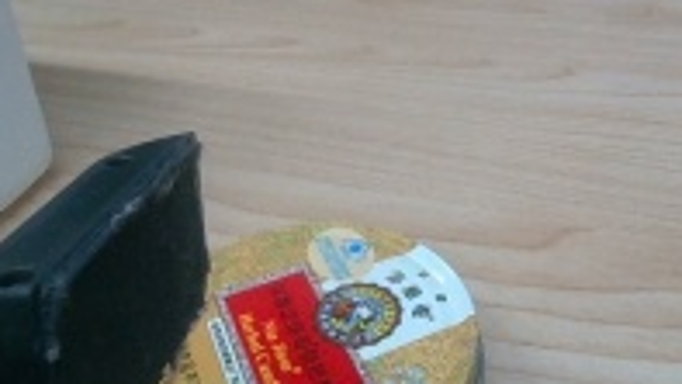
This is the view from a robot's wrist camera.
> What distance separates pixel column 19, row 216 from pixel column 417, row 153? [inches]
4.8 in.
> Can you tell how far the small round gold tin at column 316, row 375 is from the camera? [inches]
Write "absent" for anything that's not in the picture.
5.7 in.
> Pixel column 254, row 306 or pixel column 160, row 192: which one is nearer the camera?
Pixel column 160, row 192.
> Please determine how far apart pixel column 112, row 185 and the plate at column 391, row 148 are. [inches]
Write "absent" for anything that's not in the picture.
absent
